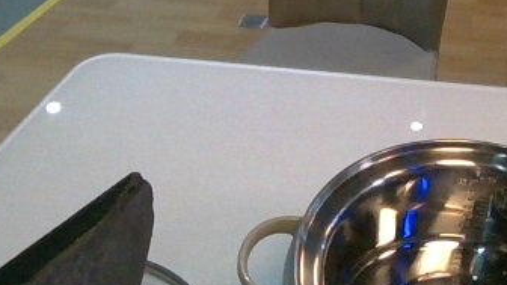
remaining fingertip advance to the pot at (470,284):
231 millimeters
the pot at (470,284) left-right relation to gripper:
right
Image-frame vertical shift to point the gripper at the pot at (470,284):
down
